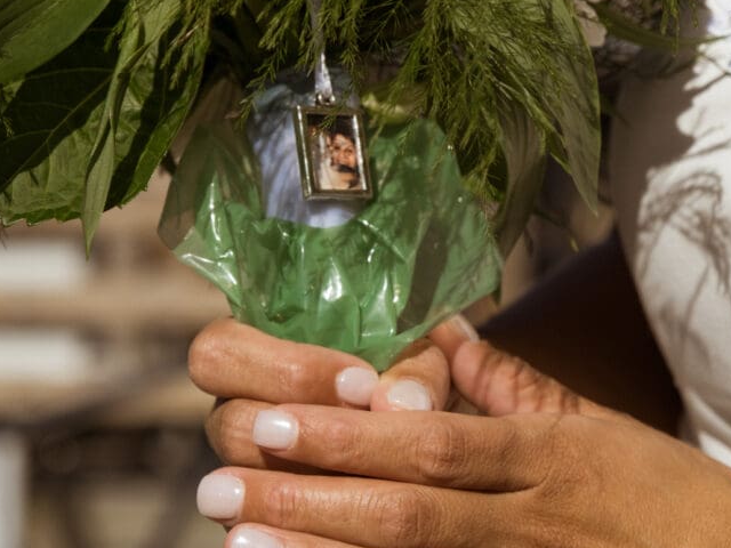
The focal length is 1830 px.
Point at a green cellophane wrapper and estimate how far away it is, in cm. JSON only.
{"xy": [342, 260], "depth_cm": 46.3}
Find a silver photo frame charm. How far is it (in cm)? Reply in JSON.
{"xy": [332, 153], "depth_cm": 45.1}
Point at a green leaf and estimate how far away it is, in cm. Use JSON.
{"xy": [142, 94], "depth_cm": 43.8}
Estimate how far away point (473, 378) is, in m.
0.49
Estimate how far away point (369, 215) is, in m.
0.46
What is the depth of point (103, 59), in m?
0.45
